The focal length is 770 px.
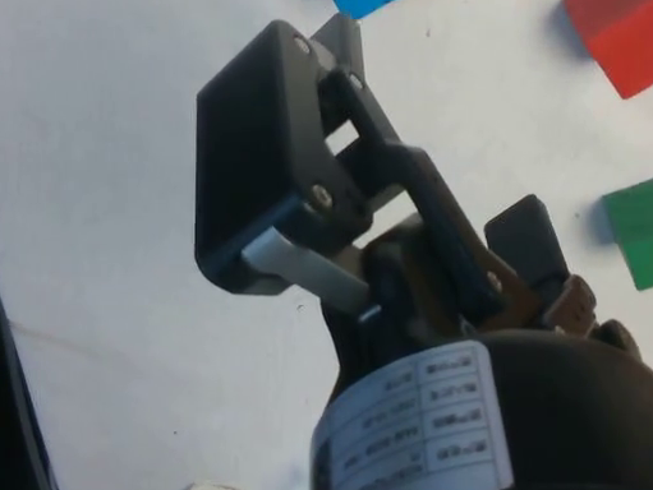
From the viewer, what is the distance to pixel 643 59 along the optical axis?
410 mm

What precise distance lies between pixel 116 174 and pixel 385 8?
0.211 metres

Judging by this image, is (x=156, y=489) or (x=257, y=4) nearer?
(x=257, y=4)

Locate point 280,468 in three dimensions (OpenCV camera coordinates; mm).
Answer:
(-45, 221, 772)

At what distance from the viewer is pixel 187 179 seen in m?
0.526

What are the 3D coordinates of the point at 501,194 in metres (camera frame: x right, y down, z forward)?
(0.121, -0.035, 0.535)

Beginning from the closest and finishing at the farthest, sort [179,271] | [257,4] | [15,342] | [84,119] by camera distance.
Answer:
1. [257,4]
2. [84,119]
3. [179,271]
4. [15,342]

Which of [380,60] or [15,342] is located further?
[15,342]

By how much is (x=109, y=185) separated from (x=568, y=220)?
320 mm

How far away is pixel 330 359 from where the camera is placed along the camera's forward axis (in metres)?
0.658

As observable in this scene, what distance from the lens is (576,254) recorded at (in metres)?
0.575

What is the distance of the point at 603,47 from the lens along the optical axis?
40.5 centimetres

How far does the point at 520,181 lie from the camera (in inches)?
20.78

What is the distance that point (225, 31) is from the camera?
451mm

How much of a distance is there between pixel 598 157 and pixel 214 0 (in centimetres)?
26.7

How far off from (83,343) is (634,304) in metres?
0.443

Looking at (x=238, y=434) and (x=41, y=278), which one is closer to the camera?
(x=41, y=278)

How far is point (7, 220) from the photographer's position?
55.0 centimetres

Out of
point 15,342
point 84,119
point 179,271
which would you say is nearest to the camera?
point 84,119

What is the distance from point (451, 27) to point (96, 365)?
0.412 m

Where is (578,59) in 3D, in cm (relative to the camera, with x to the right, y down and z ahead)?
(15.0, -11.1, 46.4)

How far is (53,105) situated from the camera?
48.6 centimetres

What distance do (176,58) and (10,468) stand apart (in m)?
0.823
